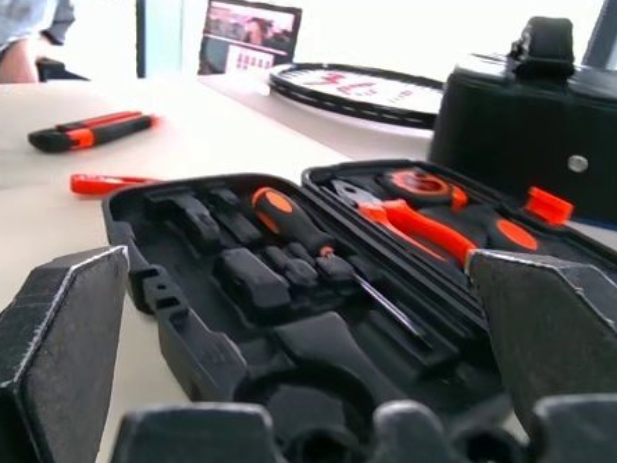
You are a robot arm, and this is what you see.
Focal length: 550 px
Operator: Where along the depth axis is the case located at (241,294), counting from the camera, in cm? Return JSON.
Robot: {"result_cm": 27.4}
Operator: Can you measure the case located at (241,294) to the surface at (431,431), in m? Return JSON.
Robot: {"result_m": 0.229}
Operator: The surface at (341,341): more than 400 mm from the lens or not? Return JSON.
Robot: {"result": false}
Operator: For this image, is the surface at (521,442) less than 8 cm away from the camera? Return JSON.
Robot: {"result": true}
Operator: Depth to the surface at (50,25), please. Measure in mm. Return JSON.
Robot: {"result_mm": 1108}
